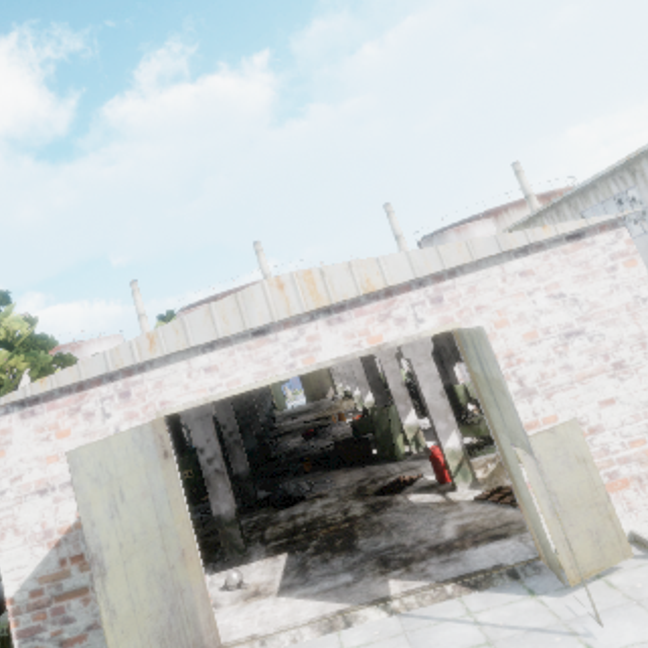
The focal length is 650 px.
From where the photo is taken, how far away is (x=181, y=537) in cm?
1166

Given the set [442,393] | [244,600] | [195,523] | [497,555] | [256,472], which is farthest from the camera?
[256,472]

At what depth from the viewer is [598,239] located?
12734 mm

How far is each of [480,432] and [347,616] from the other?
10131mm

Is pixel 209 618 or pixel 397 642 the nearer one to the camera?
pixel 397 642

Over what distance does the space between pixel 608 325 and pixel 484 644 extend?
568 centimetres

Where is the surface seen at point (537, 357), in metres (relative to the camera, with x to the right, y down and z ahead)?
(3.61, 0.44, 12.57)

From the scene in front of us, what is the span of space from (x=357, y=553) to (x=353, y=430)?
16.5m

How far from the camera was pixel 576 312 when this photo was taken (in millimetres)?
12654

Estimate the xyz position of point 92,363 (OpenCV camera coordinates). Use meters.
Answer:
(-4.34, 0.72, 11.85)

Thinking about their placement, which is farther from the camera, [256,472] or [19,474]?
[256,472]

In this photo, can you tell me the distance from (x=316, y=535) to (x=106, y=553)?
8.38 meters

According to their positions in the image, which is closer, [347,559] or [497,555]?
[497,555]

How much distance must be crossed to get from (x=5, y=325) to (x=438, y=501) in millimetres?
17129

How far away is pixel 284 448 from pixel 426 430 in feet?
30.2

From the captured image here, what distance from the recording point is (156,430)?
11779 mm

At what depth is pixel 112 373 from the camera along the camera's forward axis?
39.7 ft

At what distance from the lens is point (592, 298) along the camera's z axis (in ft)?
41.6

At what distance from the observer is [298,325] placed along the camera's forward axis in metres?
12.4

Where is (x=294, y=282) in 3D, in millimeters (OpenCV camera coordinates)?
(-609, -814, 12131)

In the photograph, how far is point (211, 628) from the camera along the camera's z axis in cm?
1184

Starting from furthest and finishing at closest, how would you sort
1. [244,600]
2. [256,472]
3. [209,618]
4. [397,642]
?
1. [256,472]
2. [244,600]
3. [209,618]
4. [397,642]

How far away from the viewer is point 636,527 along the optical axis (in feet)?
41.1
